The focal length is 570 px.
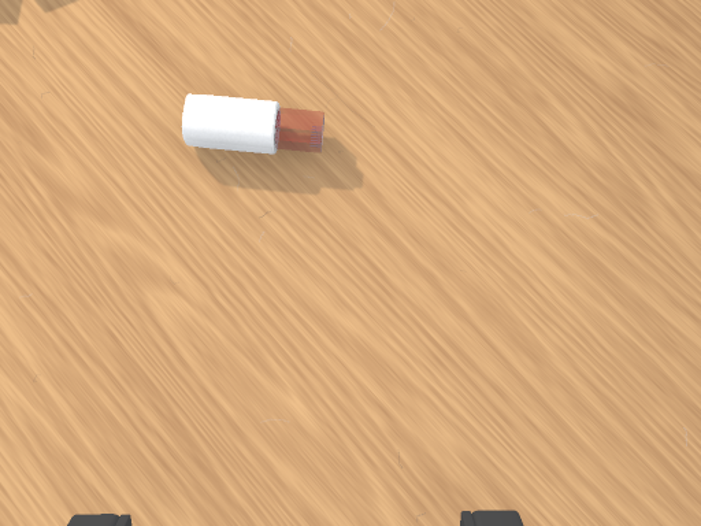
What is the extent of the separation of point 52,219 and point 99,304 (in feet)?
0.107

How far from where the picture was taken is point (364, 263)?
183mm

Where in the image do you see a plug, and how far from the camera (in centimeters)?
(249, 125), 17.8 centimeters

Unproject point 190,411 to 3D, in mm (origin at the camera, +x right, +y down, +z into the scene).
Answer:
(-48, 45, 170)

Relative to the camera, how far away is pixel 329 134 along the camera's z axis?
0.194 meters

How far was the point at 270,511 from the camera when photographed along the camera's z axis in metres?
0.164

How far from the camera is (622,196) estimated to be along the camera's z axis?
0.193 metres

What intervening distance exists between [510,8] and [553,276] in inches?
4.00

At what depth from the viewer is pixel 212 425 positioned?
16.9cm

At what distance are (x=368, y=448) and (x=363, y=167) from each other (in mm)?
91

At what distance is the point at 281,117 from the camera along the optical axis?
18.1 cm

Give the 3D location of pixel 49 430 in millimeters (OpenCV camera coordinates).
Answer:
(-89, 49, 167)

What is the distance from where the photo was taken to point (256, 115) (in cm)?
17.9

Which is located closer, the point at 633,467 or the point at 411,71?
the point at 633,467

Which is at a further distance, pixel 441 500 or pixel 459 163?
pixel 459 163

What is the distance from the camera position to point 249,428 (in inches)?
6.67

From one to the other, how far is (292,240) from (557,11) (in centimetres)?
13.2
